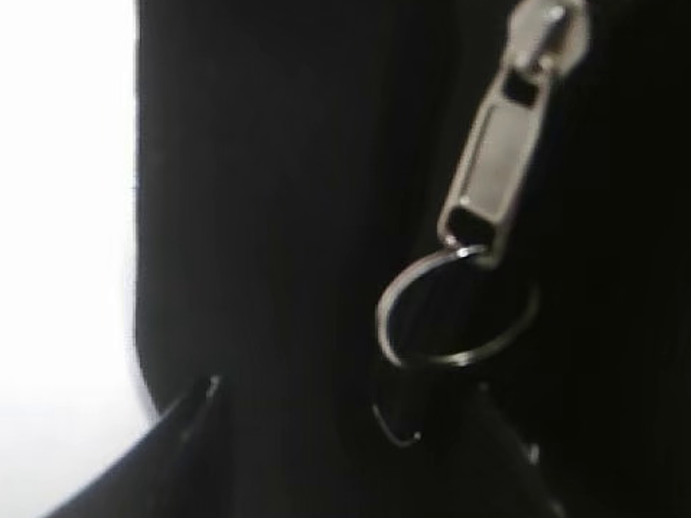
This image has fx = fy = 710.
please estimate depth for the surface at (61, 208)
0.240 m.
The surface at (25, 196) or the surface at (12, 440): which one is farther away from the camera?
The surface at (25, 196).
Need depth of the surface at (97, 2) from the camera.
0.329 m.
